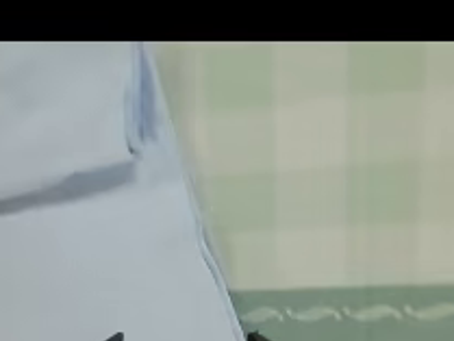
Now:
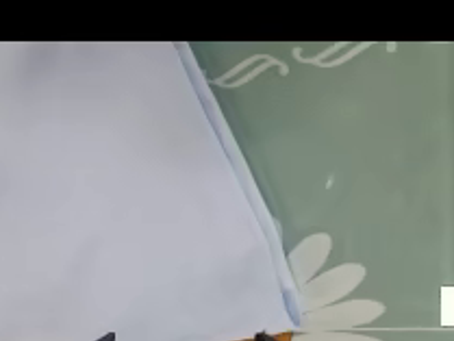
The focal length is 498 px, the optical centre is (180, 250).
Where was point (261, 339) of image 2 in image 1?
on the gripper
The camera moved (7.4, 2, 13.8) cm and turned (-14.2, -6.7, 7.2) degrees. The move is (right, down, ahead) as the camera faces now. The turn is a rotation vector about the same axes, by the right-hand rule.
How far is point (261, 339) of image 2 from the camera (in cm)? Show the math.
In image 1: it moves with the camera, so can't triangulate
Depth ≈ 18.8 cm
